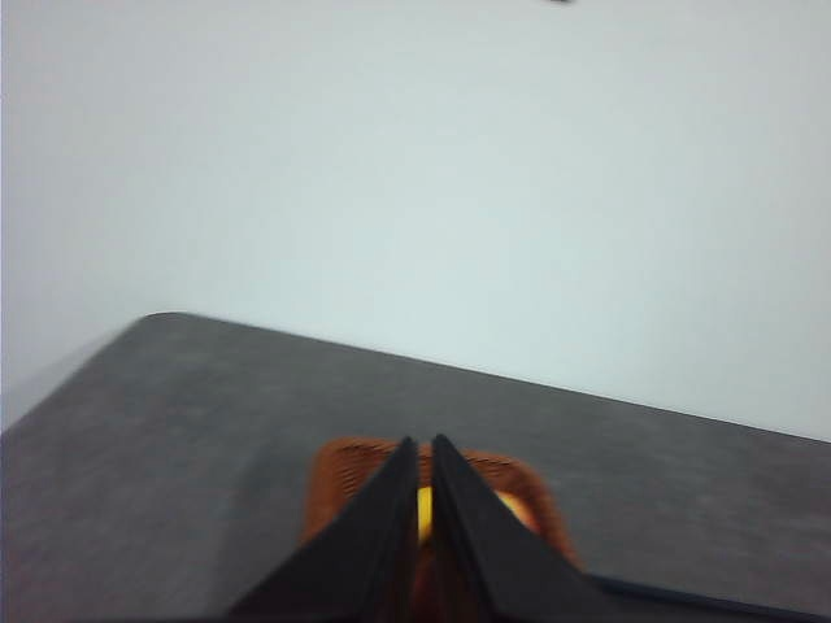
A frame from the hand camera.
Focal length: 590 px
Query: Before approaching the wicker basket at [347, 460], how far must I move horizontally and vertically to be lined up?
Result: left: 66 mm; down: 219 mm
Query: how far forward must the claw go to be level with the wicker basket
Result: around 315 mm
